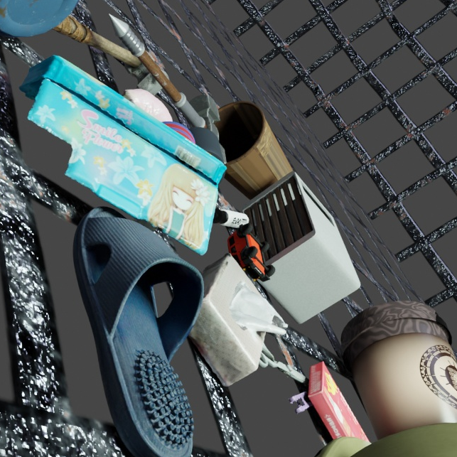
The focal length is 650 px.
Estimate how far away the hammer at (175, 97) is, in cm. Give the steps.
Opposite edges: (110, 15), (225, 162)
Actual span parallel to the image plane ≈ 29.1 cm
Span in pixels = √((225 - 110)² + (162 - 15)²) = 187 px
Depth = focal length · actual span / span in pixels = 650 · 29.1 / 187 = 101.1 cm
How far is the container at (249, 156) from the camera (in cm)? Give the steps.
Opposite edges: (223, 105), (266, 188)
Actual span parallel to the image plane ≈ 16.9 cm
Span in pixels = √((266 - 223)² + (188 - 105)²) = 93 px
Depth = focal length · actual span / span in pixels = 650 · 16.9 / 93 = 118.1 cm
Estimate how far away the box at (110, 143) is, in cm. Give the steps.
Opposite edges: (20, 87), (214, 213)
Actual span parallel to the image plane ≈ 23.9 cm
Span in pixels = √((214 - 20)² + (213 - 87)²) = 231 px
Depth = focal length · actual span / span in pixels = 650 · 23.9 / 231 = 67.3 cm
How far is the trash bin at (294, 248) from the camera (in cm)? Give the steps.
Opposite edges: (259, 193), (329, 307)
Actual span parallel to the image plane ≈ 21.8 cm
Span in pixels = √((329 - 259)² + (307 - 193)²) = 134 px
Depth = focal length · actual span / span in pixels = 650 · 21.8 / 134 = 105.7 cm
